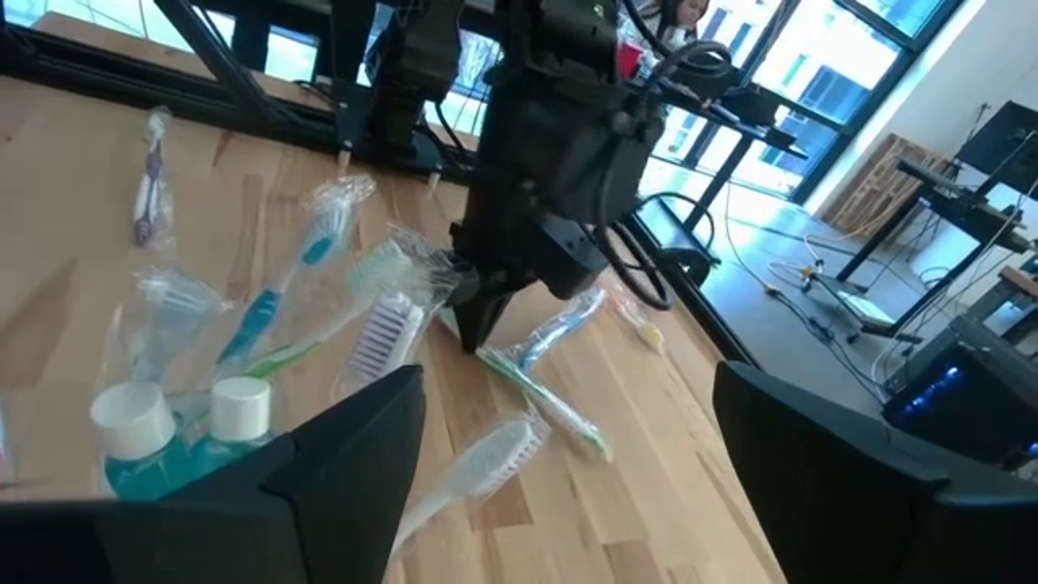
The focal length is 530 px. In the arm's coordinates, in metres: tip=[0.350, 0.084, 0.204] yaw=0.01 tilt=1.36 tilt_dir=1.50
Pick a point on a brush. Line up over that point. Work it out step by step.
Brush: pixel (552, 404)
Going straight down, the gripper lands: below the picture
Gap right in the picture ≈ 0.086 m
Gap up in the picture ≈ 0.218 m
Picture right, in the arm's axes = (cos(yaw), sin(yaw)) = (cos(0.01), sin(0.01)) = (1.000, 0.010)
Picture up, in the arm's axes = (-sin(yaw), cos(yaw)) = (-0.010, 1.000)
Move = gap right × picture right + gap up × picture up = 0.086 × (1.000, 0.010) + 0.218 × (-0.010, 1.000) = (0.084, 0.219) m
New position = tip + move = (0.350, 0.084) + (0.084, 0.219) = (0.434, 0.303) m
Length of the move = √(0.084² + 0.219²) = 0.235 m
Already lined up (within 0.02 m)? 0.235 ≥ 0.02, so no
